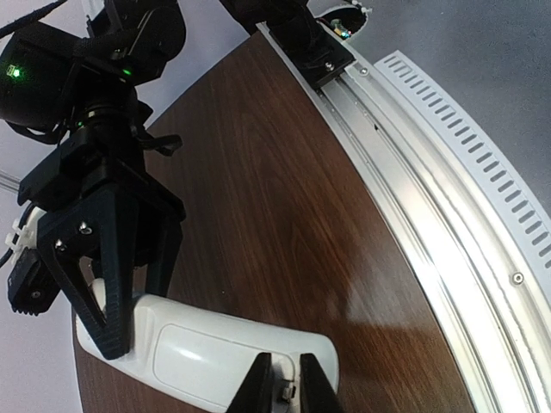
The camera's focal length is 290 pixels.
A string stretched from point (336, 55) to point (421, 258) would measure 0.272 metres.
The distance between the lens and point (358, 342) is 0.230 metres.
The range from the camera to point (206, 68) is 0.537 metres.
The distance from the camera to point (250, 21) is 0.307 metres.
